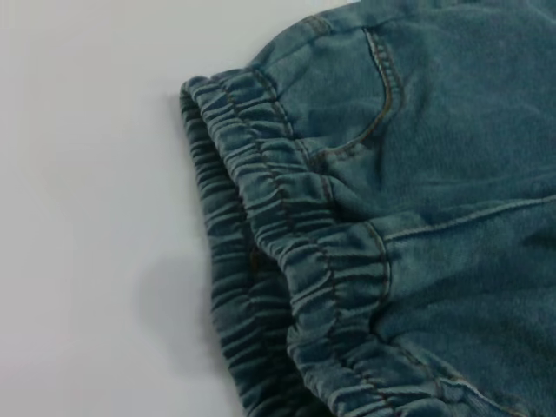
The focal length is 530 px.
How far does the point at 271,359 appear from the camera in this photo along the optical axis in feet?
0.78

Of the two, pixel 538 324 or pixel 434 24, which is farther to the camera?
pixel 434 24

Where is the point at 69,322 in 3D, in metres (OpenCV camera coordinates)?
(-0.091, 0.050, 0.239)

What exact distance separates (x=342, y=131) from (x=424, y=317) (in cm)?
11.1

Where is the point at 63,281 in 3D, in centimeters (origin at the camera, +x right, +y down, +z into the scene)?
(-9.7, 3.2, 24.7)

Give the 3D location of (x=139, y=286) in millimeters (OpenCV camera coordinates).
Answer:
(-63, 35, 249)

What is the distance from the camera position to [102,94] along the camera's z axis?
0.30m

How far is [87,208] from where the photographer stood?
0.873 feet

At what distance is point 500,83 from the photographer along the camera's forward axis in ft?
1.07

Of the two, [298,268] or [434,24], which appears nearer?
[298,268]

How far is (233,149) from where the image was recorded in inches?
10.83

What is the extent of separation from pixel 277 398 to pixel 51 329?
104mm

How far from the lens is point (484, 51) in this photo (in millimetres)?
341

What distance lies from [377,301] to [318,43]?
0.17 m

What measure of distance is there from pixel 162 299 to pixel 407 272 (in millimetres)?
115

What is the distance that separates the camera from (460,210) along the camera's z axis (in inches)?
10.60

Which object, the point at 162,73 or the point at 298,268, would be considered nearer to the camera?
the point at 298,268

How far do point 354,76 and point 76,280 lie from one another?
194mm

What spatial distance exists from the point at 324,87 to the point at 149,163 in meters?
0.11

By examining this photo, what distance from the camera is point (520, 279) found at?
26.3cm

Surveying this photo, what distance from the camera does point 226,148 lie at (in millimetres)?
275
